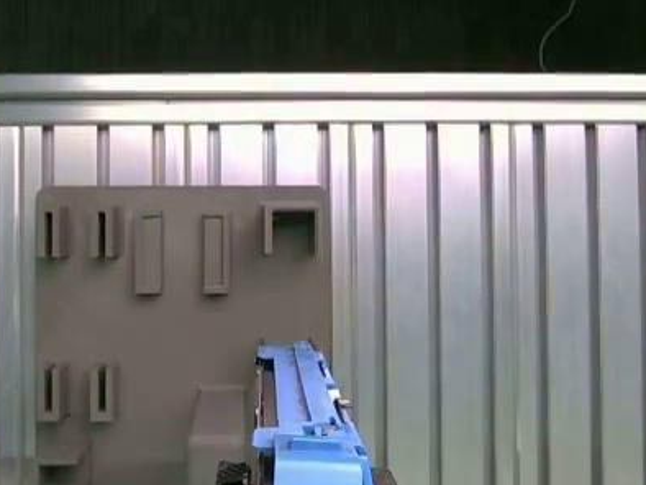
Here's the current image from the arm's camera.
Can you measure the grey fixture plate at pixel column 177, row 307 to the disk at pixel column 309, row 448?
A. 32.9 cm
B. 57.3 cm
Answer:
A. 32.9 cm
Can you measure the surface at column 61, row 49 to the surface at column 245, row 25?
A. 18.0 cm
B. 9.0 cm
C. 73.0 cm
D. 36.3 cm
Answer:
D. 36.3 cm
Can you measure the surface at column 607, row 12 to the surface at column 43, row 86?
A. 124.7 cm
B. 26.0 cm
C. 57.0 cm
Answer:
A. 124.7 cm
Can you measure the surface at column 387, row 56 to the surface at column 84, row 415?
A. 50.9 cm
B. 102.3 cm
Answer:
B. 102.3 cm
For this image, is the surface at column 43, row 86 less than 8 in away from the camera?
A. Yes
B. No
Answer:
B. No
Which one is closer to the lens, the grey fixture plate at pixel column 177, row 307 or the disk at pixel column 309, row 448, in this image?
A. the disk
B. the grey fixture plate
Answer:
A. the disk
